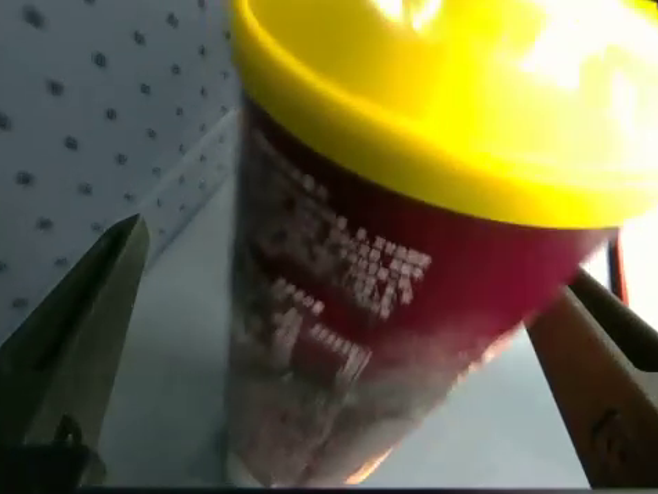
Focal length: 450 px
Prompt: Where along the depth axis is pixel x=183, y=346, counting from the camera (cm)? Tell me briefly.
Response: Pixel x=183, y=346 sits 24.2 cm from the camera.

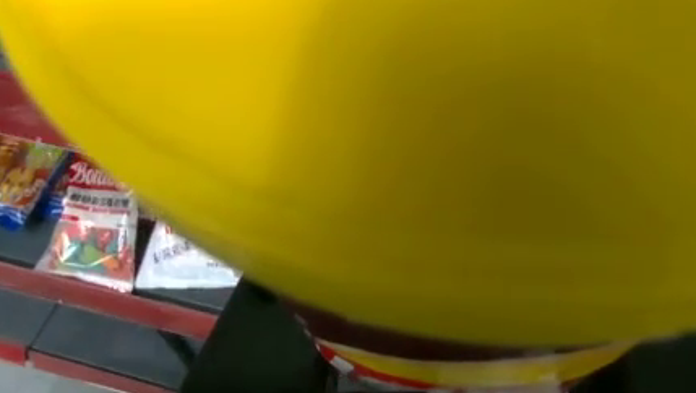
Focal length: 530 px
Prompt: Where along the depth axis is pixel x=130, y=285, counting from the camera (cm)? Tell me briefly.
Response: Pixel x=130, y=285 sits 68.6 cm from the camera.

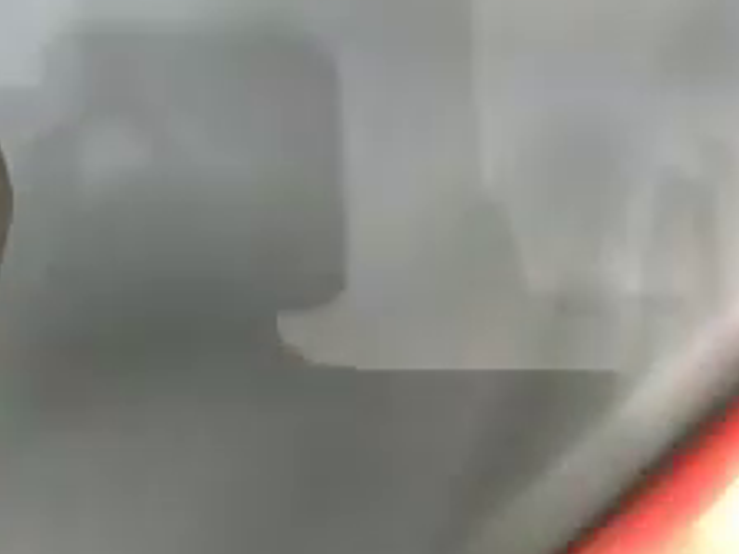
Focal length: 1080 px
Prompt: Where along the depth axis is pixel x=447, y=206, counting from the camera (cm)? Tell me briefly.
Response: Pixel x=447, y=206 sits 17.5 cm from the camera.

